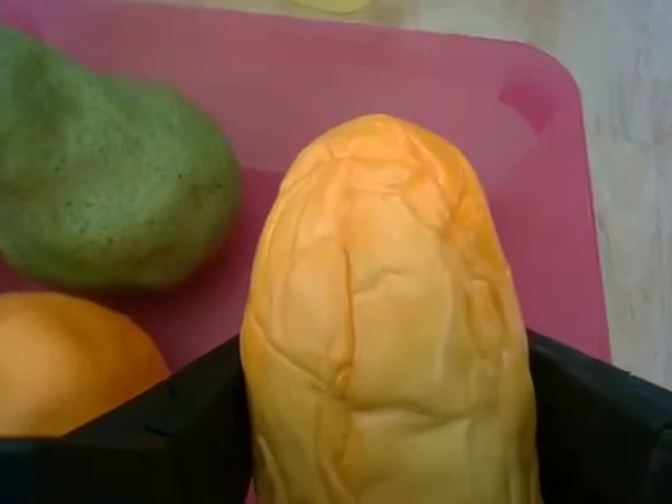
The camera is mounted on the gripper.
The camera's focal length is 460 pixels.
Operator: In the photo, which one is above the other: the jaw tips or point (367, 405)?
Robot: The jaw tips.
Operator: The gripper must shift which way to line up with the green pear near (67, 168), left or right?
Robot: Left.
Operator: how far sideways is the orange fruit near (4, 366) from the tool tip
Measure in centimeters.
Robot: 8 cm to the left.
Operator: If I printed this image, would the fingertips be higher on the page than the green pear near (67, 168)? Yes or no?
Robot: No.
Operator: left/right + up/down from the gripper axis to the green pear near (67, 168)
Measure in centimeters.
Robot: 8 cm to the left and 4 cm up.
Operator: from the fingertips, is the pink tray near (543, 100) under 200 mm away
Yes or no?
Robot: Yes.
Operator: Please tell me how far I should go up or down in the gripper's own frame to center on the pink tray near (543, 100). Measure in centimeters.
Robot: 5 cm up.
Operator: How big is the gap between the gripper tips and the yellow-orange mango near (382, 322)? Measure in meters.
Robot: Approximately 0.04 m.
